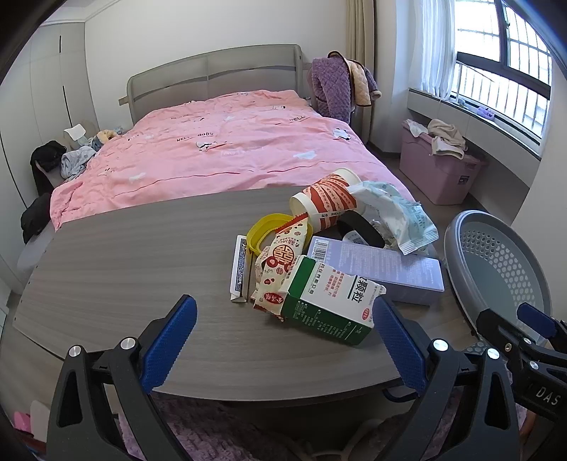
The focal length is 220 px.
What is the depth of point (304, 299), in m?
0.17
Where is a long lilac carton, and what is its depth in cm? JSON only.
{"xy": [386, 270], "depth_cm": 19.8}
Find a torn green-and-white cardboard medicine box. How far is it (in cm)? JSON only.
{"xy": [330, 305], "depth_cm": 16.8}
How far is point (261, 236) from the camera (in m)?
0.28
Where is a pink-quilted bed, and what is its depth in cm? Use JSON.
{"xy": [220, 149], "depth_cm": 73.5}
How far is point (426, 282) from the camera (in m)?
0.18
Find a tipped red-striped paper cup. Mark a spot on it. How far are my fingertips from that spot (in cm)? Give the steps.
Where the fingertips would meet: pixel (284, 299), depth: about 13.1 cm
Tipped red-striped paper cup: pixel (326, 202), depth: about 24.8 cm
Forward = object depth - fingertip depth = 24.8 - 13.1 = 11.7 cm
Right of the fingertips: about 4.9 cm
Down from the fingertips: about -8.1 cm
Distance = sqrt(forward^2 + right^2 + down^2) = sqrt(11.7^2 + 4.9^2 + (-8.1)^2) = 15.1 cm
